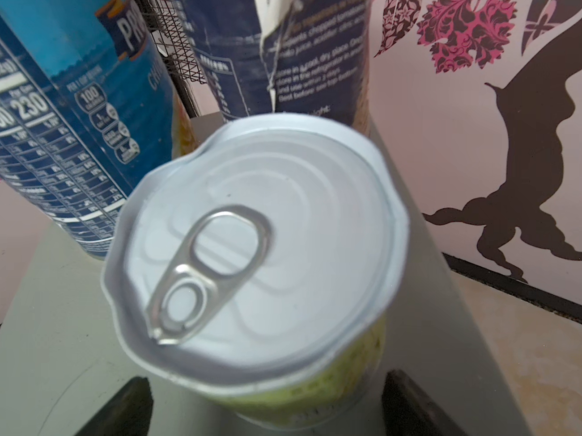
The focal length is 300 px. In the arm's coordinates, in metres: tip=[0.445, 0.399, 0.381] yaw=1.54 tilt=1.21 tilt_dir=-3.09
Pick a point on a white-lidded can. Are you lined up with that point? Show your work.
White-lidded can: pixel (256, 259)
Going straight down, the gripper lands at: (262, 388)
Offset right in the picture: about 0.009 m
Offset up in the picture: about 0.013 m
Picture right, in the arm's axes = (cos(yaw), sin(yaw)) = (cos(1.54), sin(1.54)) = (0.031, 1.000)
Picture up, in the arm's axes = (-sin(yaw), cos(yaw)) = (-1.000, 0.031)
Move = offset right * picture right + offset up * picture up = 0.009 * (0.031, 1.000) + 0.013 * (-1.000, 0.031) = (-0.013, 0.009) m
New position = tip + move = (0.445, 0.399) + (-0.013, 0.009) = (0.432, 0.408) m
Length of the move = sqrt((-0.013)^2 + 0.009^2) = 0.016 m
Lined up (within 0.02 m)? 0.016 < 0.02, so yes
